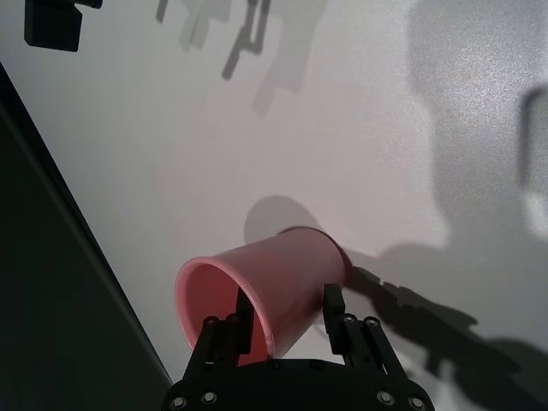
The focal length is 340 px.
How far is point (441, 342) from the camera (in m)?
0.185
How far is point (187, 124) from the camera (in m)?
0.270
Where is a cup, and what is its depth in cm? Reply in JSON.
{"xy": [274, 274], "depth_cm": 15.7}
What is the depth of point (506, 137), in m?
0.147
